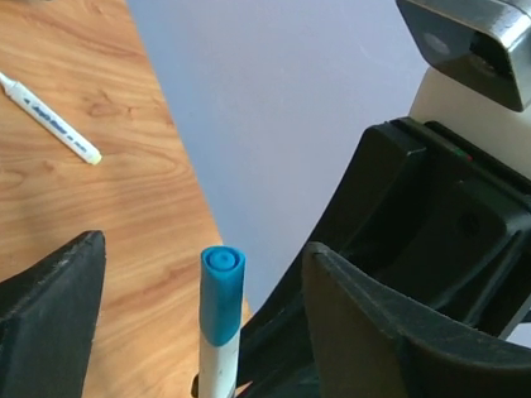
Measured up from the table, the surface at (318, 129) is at 5.9 inches.
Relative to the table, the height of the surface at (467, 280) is 8.9 inches.
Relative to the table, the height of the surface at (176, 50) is 0.8 inches.
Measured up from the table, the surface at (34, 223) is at 0.0 inches.
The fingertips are 6.3 inches off the table.
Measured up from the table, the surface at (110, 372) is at 0.0 inches.
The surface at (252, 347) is 5.9 inches above the table.
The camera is 8.7 inches above the table.
